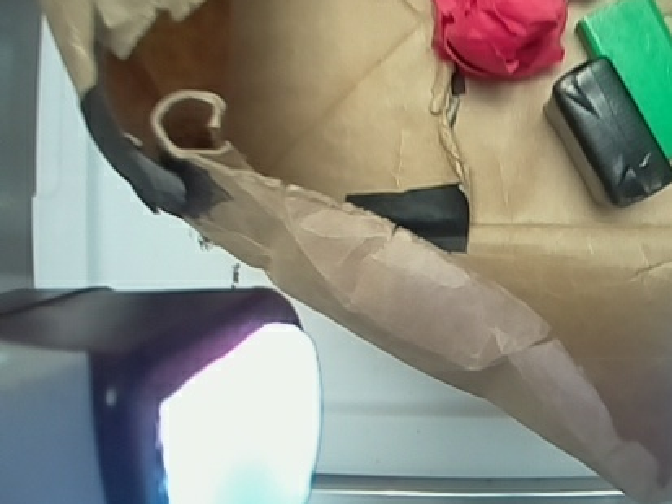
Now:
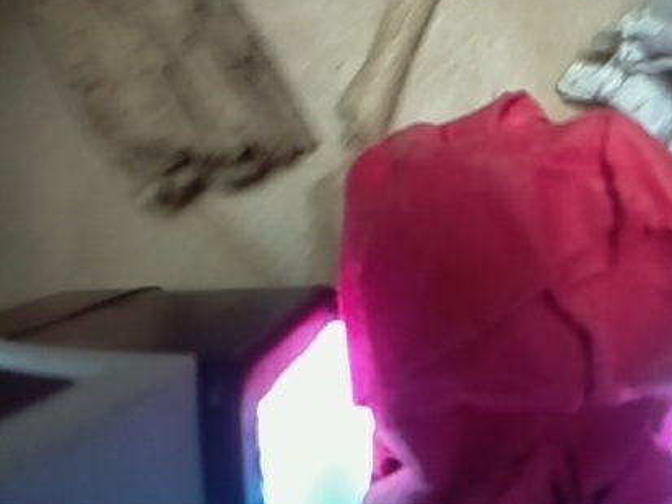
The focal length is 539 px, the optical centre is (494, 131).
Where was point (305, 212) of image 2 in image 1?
out of view
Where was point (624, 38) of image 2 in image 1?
out of view
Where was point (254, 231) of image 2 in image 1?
out of view
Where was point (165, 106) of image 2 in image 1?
out of view
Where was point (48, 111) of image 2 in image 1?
out of view
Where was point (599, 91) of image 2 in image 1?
out of view
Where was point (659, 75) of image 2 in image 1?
out of view
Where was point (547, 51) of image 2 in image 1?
out of view
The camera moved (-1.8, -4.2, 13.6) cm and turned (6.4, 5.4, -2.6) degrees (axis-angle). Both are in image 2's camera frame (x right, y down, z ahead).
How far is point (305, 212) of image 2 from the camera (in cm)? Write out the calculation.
Same point in image 1: out of view, so can't triangulate
Estimated depth: about 6.9 cm
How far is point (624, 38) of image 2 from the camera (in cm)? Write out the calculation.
Same point in image 1: out of view, so can't triangulate
Estimated depth: about 7.1 cm
